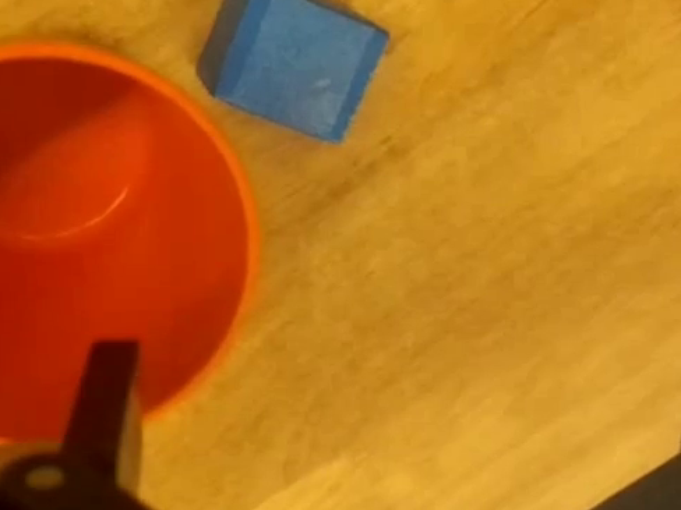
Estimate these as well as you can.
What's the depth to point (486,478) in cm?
32.7
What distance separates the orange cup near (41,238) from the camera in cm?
25.5
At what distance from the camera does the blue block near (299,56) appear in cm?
23.1
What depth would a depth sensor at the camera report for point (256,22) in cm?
22.6
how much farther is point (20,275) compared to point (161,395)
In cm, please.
4.9
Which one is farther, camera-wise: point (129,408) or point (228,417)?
point (228,417)
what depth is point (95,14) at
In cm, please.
24.4
